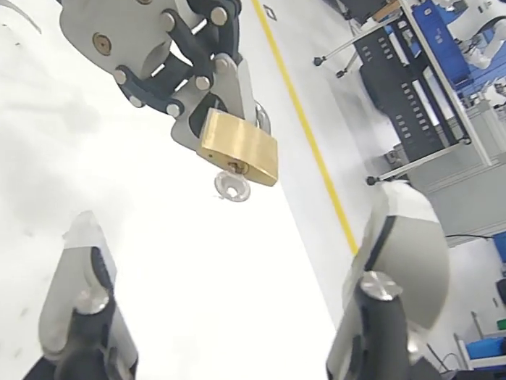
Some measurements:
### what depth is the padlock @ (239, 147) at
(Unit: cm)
Its depth is about 19.2 cm.

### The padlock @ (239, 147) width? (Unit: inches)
It's about 1.2 in across.

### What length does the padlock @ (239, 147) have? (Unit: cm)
I'd put the padlock @ (239, 147) at 4.7 cm.

